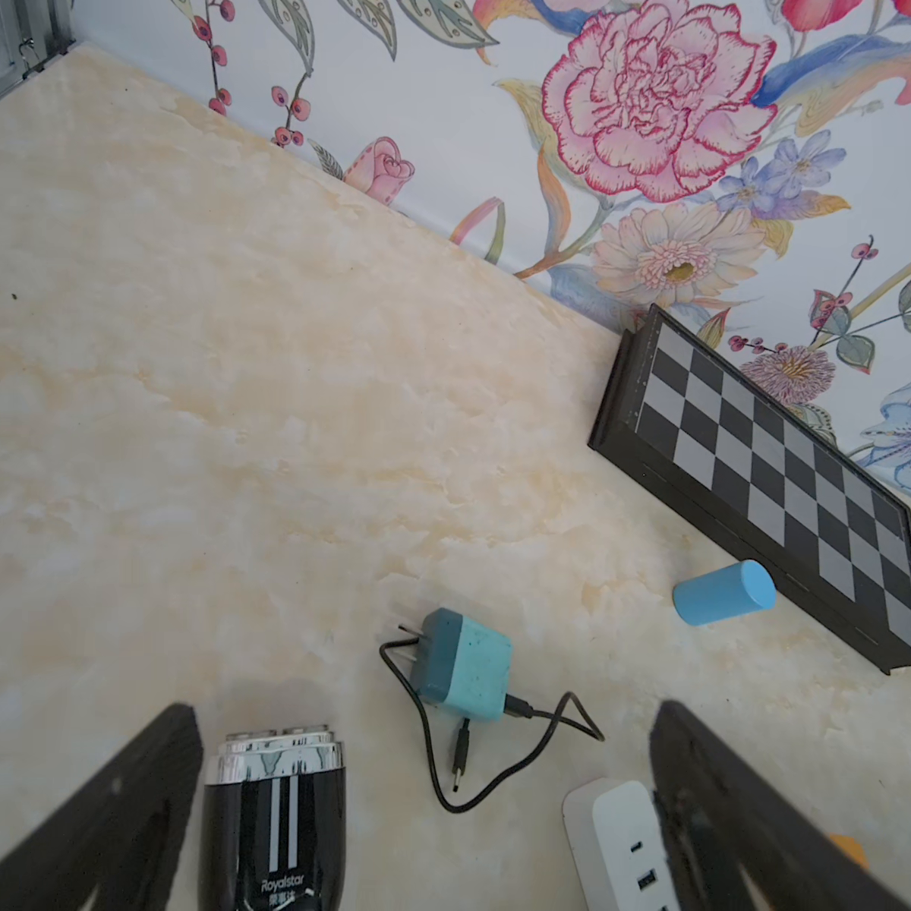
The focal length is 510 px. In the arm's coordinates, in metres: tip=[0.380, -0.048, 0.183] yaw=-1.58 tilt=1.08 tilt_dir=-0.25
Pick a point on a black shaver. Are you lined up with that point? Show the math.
Black shaver: pixel (270, 821)
Going straight down, the gripper lands at: (288, 763)
Offset right in the image ≈ -0.005 m
Offset up in the image ≈ -0.017 m
Image right, in the arm's axes = (cos(yaw), sin(yaw)) = (cos(-1.58), sin(-1.58)) = (-0.009, -1.000)
Image up, in the arm's axes = (-sin(yaw), cos(yaw)) = (1.000, -0.009)
Move = offset right · image right + offset up · image up = -0.005 · (-0.009, -1.000) + (-0.017) · (1.000, -0.009) = (-0.017, 0.005) m
Target = tip + move = (0.380, -0.048) + (-0.017, 0.005) = (0.363, -0.043) m
Length of the move = √((-0.017)² + 0.005²) = 0.018 m
Lined up (within 0.02 m)? 0.018 < 0.02, so yes
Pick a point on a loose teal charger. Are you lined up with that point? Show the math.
Loose teal charger: pixel (463, 665)
Going straight down, the gripper lands at: (288, 763)
Offset right in the image ≈ 0.082 m
Offset up in the image ≈ 0.041 m
Image right, in the arm's axes = (cos(yaw), sin(yaw)) = (cos(-1.58), sin(-1.58)) = (-0.009, -1.000)
Image up, in the arm's axes = (-sin(yaw), cos(yaw)) = (1.000, -0.009)
Move = offset right · image right + offset up · image up = 0.082 · (-0.009, -1.000) + 0.041 · (1.000, -0.009) = (0.040, -0.082) m
Target = tip + move = (0.380, -0.048) + (0.040, -0.082) = (0.420, -0.130) m
Length of the move = √(0.040² + (-0.082)²) = 0.091 m
Lined up (within 0.02 m)? 0.091 ≥ 0.02, so no
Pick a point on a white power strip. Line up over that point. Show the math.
White power strip: pixel (613, 834)
Going straight down, the gripper lands at: (288, 763)
Offset right in the image ≈ 0.164 m
Offset up in the image ≈ -0.027 m
Image right, in the arm's axes = (cos(yaw), sin(yaw)) = (cos(-1.58), sin(-1.58)) = (-0.009, -1.000)
Image up, in the arm's axes = (-sin(yaw), cos(yaw)) = (1.000, -0.009)
Move = offset right · image right + offset up · image up = 0.164 · (-0.009, -1.000) + (-0.027) · (1.000, -0.009) = (-0.028, -0.164) m
Target = tip + move = (0.380, -0.048) + (-0.028, -0.164) = (0.352, -0.212) m
Length of the move = √((-0.028)² + (-0.164)²) = 0.166 m
Lined up before the move (within 0.02 m)? 0.166 ≥ 0.02, so no
